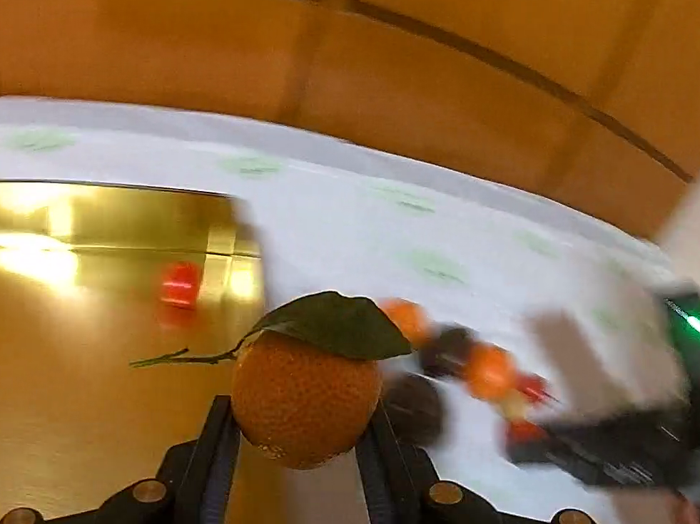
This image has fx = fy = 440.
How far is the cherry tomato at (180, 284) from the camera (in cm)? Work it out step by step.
Physical size ≈ 2.8 cm
Edge pixels: (176, 306), (185, 261)
Size in the image = √((185 − 176)² + (306 − 261)²) = 46 px
Depth = focal length × physical size ÷ size in the image = 440 × 2.8 ÷ 46 = 26.8 cm
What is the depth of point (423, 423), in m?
0.243
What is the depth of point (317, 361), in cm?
10.1
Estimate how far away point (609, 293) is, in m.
0.474
